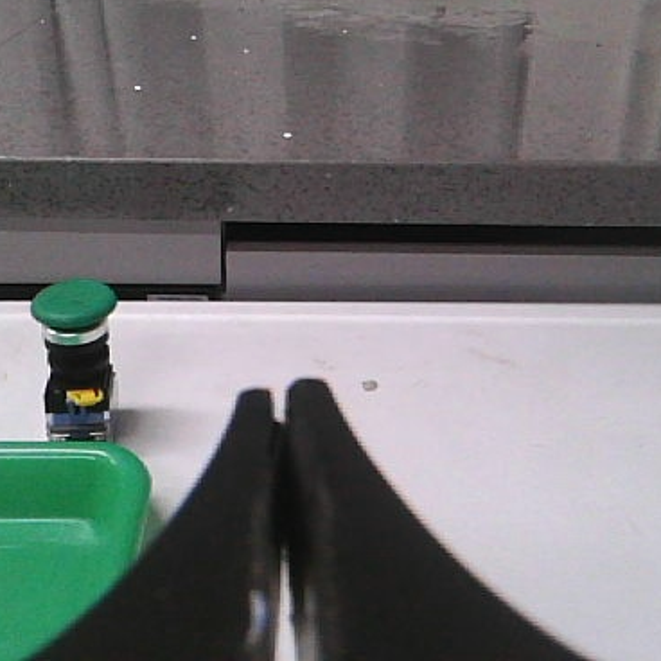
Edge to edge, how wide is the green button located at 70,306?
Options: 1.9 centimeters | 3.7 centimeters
3.7 centimeters
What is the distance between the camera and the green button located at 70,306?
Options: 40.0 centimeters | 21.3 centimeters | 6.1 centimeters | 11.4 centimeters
40.0 centimeters
